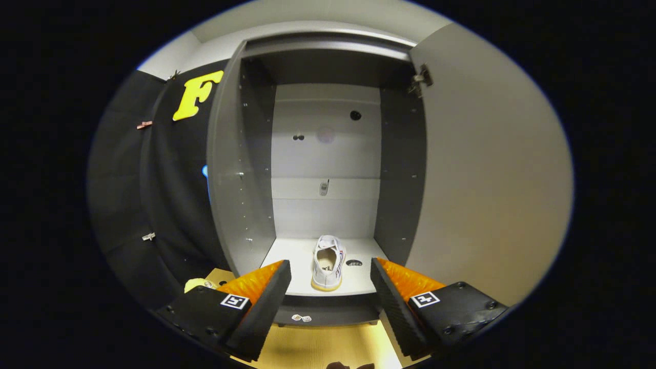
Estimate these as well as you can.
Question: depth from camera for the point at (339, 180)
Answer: 51.9 centimetres

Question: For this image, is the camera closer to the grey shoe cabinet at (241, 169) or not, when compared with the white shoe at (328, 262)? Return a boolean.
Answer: true

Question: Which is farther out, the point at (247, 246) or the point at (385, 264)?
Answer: the point at (247, 246)

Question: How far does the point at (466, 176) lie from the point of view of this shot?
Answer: 17.0 centimetres

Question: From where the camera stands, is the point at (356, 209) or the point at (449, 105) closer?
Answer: the point at (449, 105)

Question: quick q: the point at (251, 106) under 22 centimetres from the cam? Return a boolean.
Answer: false

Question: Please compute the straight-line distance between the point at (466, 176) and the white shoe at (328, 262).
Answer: 35.9 centimetres

